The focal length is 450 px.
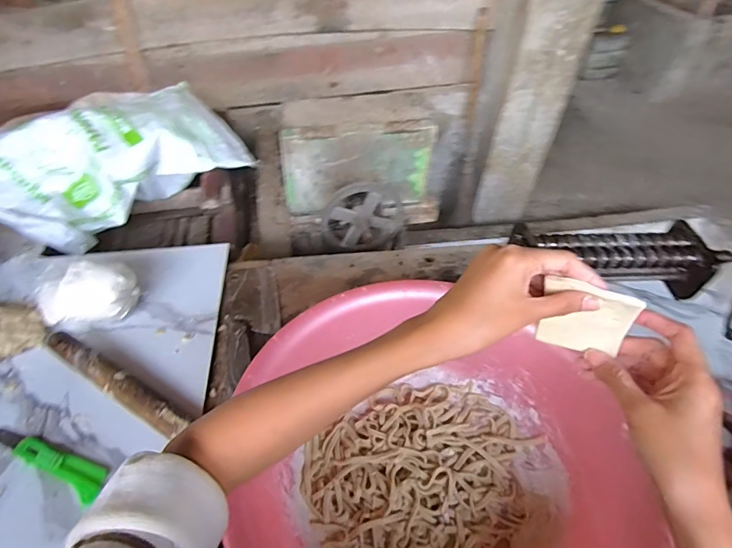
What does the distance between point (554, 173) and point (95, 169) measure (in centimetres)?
220.4

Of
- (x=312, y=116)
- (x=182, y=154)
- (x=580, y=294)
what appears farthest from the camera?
(x=182, y=154)

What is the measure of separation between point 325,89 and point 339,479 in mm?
1543

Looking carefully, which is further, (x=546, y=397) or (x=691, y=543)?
(x=546, y=397)

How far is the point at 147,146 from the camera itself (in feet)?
3.697

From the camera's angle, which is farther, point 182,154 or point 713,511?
point 182,154

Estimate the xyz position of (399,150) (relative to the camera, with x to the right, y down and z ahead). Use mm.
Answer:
(76, -293, 1069)

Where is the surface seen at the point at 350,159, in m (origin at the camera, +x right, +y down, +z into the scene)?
(-0.039, -0.275, 1.073)

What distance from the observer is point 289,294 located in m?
0.730

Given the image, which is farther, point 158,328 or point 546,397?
point 158,328

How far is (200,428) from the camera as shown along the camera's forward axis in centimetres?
32.0

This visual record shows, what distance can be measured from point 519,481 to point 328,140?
0.776 metres

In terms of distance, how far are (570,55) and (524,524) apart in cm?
158.1

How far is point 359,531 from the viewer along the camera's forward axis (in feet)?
1.551

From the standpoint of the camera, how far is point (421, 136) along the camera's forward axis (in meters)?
1.052

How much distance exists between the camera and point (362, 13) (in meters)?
1.551

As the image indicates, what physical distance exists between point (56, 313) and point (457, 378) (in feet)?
1.925

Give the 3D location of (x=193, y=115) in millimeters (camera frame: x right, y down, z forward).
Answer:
(-499, -457, 1255)

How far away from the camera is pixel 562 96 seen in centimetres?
167.8

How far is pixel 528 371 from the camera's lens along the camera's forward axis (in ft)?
1.848

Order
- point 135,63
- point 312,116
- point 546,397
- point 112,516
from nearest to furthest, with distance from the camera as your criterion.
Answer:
point 112,516 < point 546,397 < point 312,116 < point 135,63

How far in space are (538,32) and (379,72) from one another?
1.836ft

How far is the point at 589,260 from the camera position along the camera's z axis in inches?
17.26
